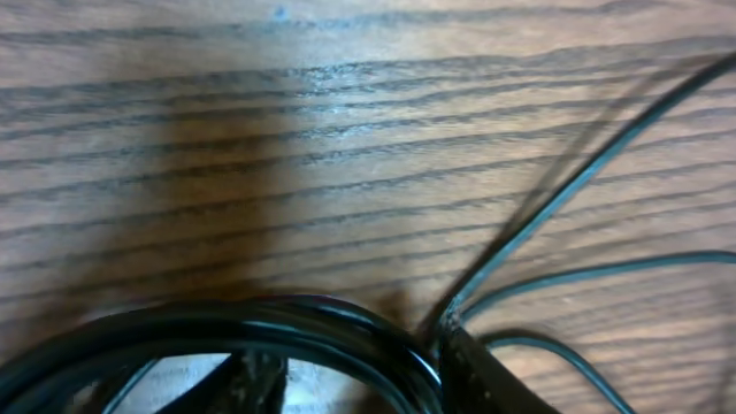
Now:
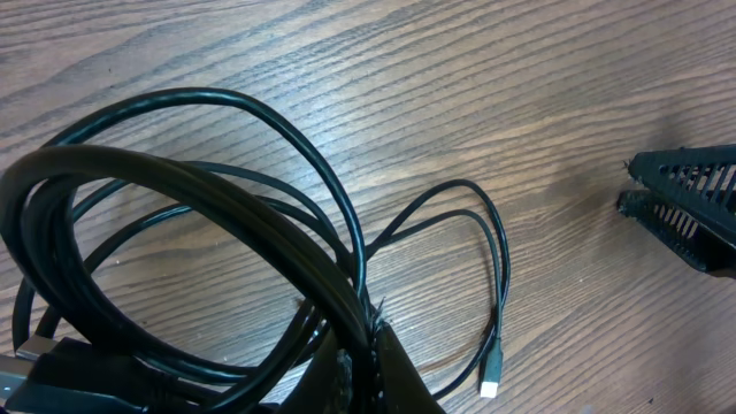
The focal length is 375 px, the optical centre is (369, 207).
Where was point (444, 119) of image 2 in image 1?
[570, 285]
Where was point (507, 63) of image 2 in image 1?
[704, 209]
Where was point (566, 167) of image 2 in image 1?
[714, 398]
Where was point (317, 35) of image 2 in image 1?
[391, 46]
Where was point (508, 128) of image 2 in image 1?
[660, 320]
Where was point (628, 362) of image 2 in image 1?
out of view
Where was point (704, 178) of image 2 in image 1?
out of view
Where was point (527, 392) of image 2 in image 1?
out of view
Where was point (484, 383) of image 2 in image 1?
out of view
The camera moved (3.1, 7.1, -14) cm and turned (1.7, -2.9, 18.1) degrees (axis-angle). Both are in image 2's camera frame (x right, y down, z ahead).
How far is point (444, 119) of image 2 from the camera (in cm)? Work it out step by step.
In image 1: (570, 285)
Lens distortion: small
With the camera's turn undone = (570, 285) rotated by (-1.7, 2.9, -18.1) degrees = (613, 227)
Disparity in x = 613 - 444 = 169 px
Pixels from centre = 613 - 369 = 244 px
Depth = (focal length * move right - pixels from centre * move ahead) / disparity = (375 * 3.1 - 244 * (-14)) / 169 = (1162.5 - (-3416)) / 169 = 4578.5 / 169 = 27.1 cm
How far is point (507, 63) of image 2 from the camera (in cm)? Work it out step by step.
In image 1: (704, 209)
Lens distortion: small
With the camera's turn undone = (704, 209) rotated by (-1.7, 2.9, -18.1) degrees = (723, 108)
Disparity in x = 723 - 507 = 216 px
Pixels from centre = 723 - 369 = 354 px
Depth = (focal length * move right - pixels from centre * move ahead) / disparity = (375 * 3.1 - 354 * (-14)) / 216 = (1162.5 - (-4956)) / 216 = 6118.5 / 216 = 28.3 cm
